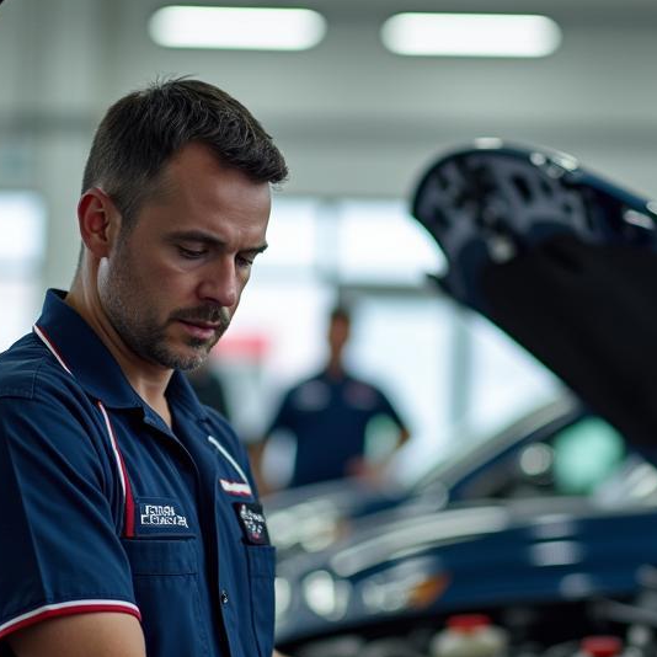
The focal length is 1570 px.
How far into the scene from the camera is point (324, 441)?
724cm

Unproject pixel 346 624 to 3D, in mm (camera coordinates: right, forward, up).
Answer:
(44, 3871, -735)

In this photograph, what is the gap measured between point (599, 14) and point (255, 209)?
11884 mm

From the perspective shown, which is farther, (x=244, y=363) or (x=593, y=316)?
(x=244, y=363)

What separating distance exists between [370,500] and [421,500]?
0.75 metres

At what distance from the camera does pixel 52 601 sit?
1544mm

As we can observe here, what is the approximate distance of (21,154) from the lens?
1399 centimetres

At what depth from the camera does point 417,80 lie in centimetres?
1377

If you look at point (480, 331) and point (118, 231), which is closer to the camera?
point (118, 231)

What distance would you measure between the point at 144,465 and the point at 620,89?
12314 mm

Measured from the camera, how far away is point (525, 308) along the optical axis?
283 centimetres

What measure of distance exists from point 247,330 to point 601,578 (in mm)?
10048

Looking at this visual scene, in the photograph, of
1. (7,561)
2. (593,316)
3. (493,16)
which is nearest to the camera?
(7,561)

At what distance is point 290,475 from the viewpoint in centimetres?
737

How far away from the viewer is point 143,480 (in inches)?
69.6

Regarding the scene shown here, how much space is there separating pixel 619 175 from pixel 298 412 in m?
6.97

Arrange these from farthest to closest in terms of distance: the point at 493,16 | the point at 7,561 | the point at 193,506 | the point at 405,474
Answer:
1. the point at 493,16
2. the point at 405,474
3. the point at 193,506
4. the point at 7,561

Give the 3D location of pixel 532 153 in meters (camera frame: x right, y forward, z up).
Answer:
(0.31, 2.38, 0.27)

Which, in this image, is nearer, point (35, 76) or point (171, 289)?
point (171, 289)

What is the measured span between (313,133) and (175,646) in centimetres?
1234

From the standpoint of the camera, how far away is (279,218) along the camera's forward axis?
13868 millimetres

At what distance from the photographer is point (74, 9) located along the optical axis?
13.7 m

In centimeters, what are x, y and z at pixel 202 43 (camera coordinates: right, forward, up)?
(-104, 1320, 236)
